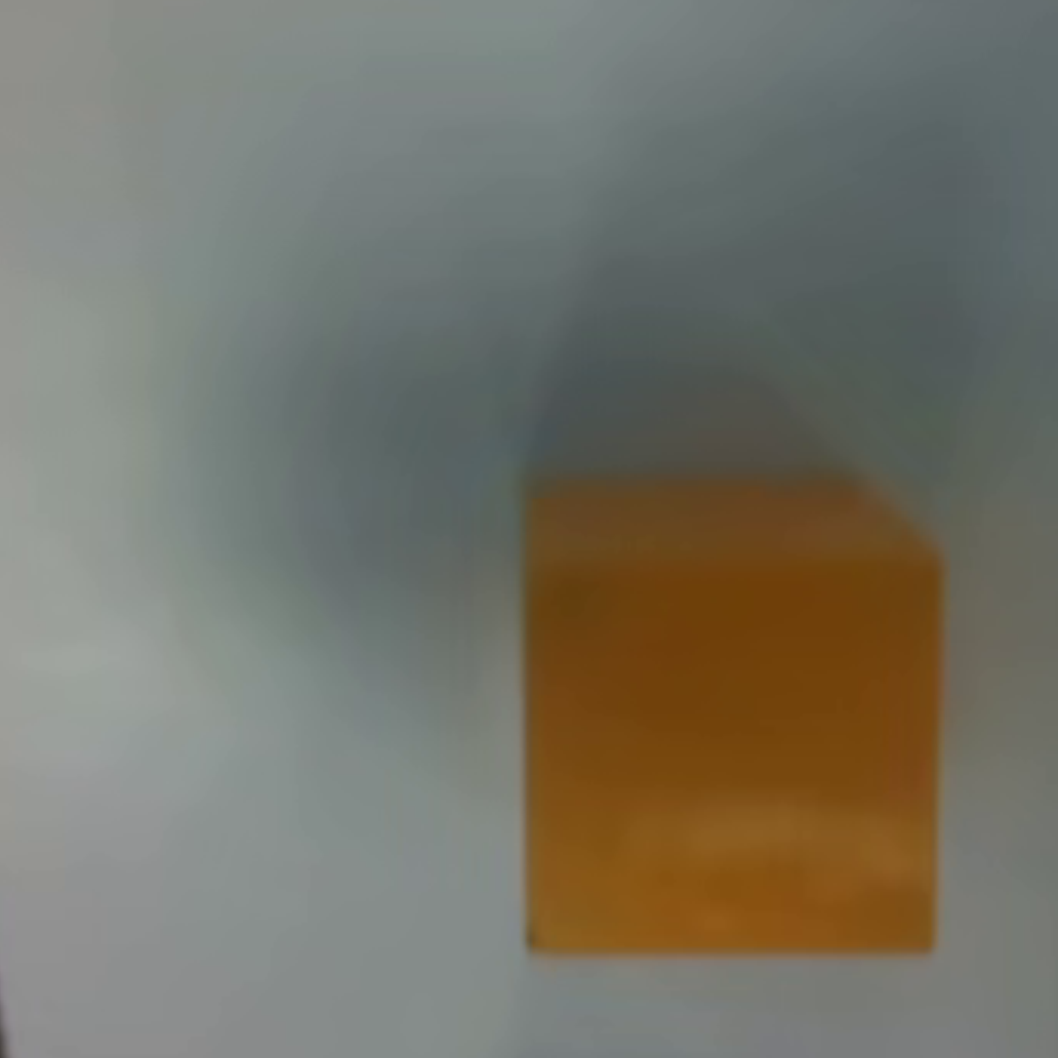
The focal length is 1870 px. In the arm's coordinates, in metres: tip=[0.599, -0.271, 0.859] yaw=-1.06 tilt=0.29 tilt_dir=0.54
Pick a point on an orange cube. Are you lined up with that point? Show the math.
Orange cube: at (733, 715)
Where the gripper would land: (572, 690)
Offset right in the picture: about 0.016 m
Offset up in the picture: about -0.002 m
Picture right, in the arm's axes = (cos(yaw), sin(yaw)) = (cos(-1.06), sin(-1.06)) = (0.489, -0.872)
Picture up, in the arm's axes = (-sin(yaw), cos(yaw)) = (0.872, 0.489)
Move = offset right * picture right + offset up * picture up = 0.016 * (0.489, -0.872) + (-0.002) * (0.872, 0.489) = (0.006, -0.015) m
Goal = tip + move = (0.599, -0.271) + (0.006, -0.015) = (0.605, -0.286) m
Distance to move = sqrt(0.006^2 + (-0.015)^2) = 0.016 m
Lined up (within 0.02 m)? 0.016 < 0.02, so yes
